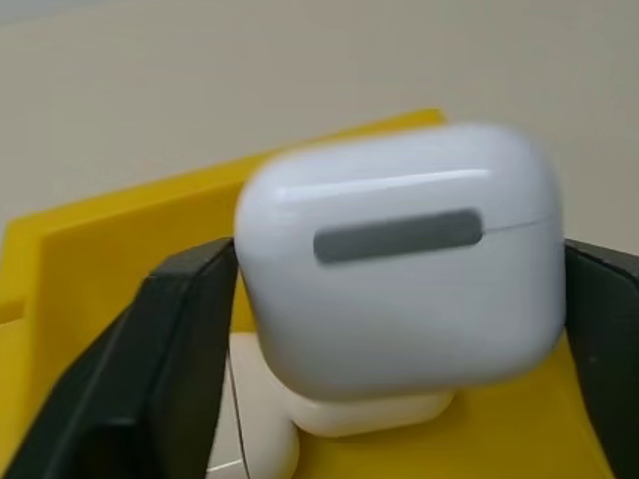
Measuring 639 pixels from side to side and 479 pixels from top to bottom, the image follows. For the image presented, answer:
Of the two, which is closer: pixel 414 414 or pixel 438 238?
pixel 438 238

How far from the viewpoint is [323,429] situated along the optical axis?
0.158 meters

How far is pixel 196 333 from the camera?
0.076 metres

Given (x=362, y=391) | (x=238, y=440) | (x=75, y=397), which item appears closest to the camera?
(x=75, y=397)

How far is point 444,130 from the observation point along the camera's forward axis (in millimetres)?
90

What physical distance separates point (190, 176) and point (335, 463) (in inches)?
3.49

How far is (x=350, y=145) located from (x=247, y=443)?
88 millimetres

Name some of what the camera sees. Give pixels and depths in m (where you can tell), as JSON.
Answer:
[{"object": "white case", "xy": [402, 260], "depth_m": 0.086}, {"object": "yellow bin", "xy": [85, 272]}]

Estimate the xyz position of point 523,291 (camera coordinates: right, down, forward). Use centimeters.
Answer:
(2.9, 0.8, 8.4)

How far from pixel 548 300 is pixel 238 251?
4.7 centimetres

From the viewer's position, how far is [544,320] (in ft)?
0.282

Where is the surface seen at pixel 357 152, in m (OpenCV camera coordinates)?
(0.006, -0.013, 0.090)

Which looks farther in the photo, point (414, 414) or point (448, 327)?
point (414, 414)

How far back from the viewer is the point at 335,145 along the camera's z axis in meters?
0.094

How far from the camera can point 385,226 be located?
0.085 meters

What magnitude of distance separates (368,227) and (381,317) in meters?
0.014

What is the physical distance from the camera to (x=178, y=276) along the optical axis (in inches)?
3.18

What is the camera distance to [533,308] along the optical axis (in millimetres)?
85
